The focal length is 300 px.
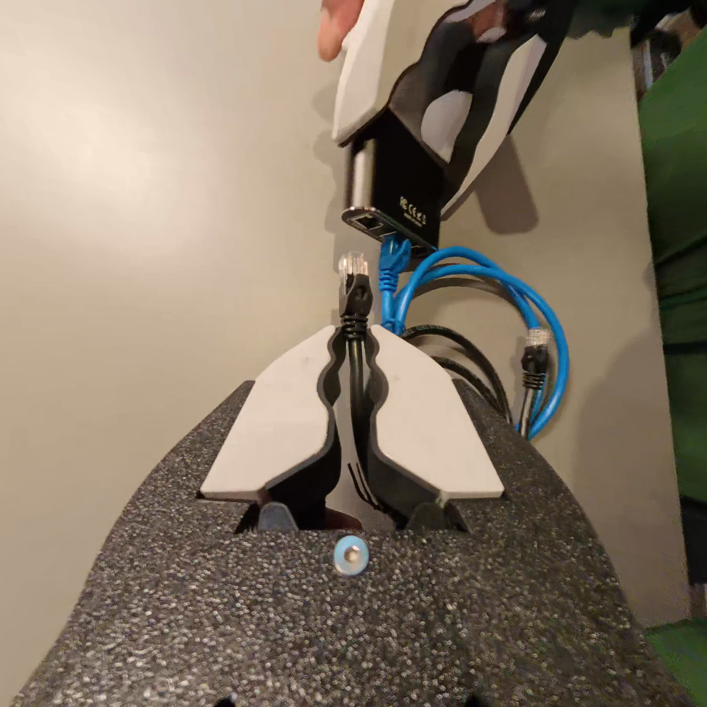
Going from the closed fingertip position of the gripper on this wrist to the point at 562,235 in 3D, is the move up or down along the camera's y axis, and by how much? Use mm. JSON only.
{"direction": "up", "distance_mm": 80}

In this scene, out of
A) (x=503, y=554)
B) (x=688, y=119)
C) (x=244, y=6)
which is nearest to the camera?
(x=503, y=554)

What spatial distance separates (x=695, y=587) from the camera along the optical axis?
8.71 inches

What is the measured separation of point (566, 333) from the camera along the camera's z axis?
218 millimetres

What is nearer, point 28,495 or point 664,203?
point 28,495

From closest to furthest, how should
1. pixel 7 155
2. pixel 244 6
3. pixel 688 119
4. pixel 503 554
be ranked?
pixel 503 554, pixel 7 155, pixel 244 6, pixel 688 119

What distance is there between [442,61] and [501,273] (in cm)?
15.1

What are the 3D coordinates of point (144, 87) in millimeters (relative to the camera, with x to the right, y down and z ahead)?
(-121, -154, 172)

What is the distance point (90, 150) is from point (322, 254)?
136mm

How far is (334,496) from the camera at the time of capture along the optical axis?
17.0 centimetres

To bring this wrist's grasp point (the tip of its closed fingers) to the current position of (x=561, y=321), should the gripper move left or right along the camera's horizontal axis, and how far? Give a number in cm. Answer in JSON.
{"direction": "right", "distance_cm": 15.3}

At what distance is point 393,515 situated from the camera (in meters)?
0.168

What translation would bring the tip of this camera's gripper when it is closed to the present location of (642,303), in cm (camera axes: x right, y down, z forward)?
(23.1, -2.9, 9.2)

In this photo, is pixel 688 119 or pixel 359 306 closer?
pixel 359 306

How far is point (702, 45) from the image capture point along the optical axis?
217 mm

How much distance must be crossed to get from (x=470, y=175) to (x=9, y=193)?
250 mm

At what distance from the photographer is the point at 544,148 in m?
0.232

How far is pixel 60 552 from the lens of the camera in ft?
0.459

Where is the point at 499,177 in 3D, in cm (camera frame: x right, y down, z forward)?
(10.8, -13.0, 22.0)

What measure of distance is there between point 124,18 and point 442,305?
0.835 ft

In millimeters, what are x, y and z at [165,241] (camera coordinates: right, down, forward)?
(-105, -63, 166)

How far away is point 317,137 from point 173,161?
0.290 feet

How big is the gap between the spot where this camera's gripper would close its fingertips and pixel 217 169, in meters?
0.132

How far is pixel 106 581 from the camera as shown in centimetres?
5.0

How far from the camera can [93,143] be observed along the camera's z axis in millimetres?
163

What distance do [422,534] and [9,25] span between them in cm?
30.6

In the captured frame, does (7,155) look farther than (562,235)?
No
